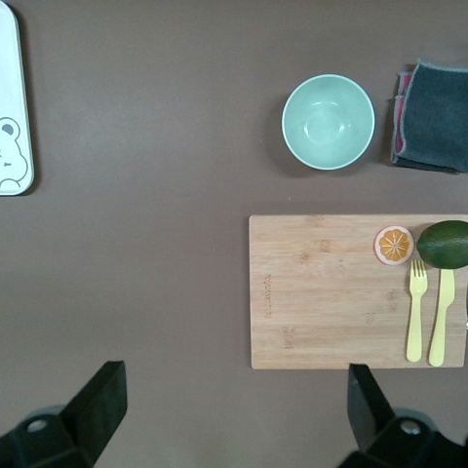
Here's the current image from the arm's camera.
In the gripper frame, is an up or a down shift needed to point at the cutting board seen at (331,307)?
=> Down
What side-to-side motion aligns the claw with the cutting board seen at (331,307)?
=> Right: 4 inches
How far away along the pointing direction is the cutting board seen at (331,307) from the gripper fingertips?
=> 16 inches
